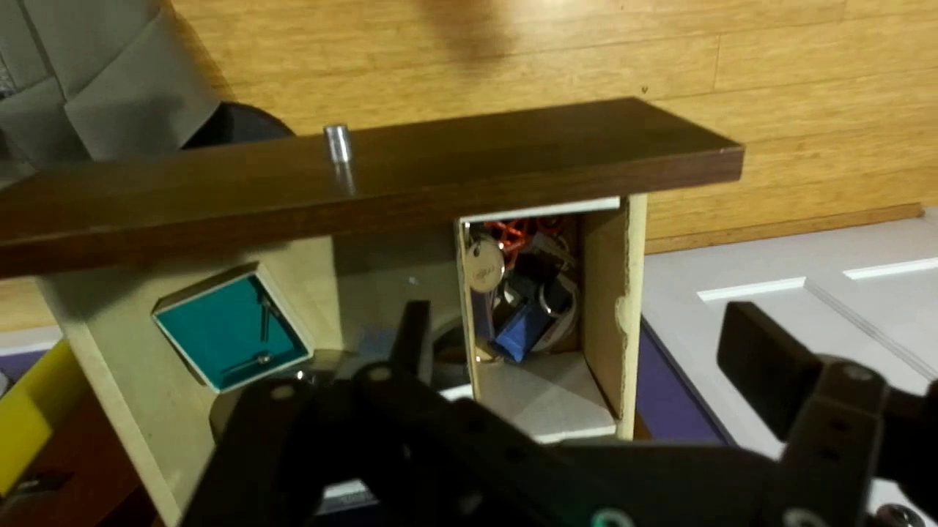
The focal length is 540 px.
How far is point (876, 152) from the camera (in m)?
1.481
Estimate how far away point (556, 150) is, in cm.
24.2
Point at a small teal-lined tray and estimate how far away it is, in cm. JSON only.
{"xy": [226, 319], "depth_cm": 34.5}
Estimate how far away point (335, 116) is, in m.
1.249
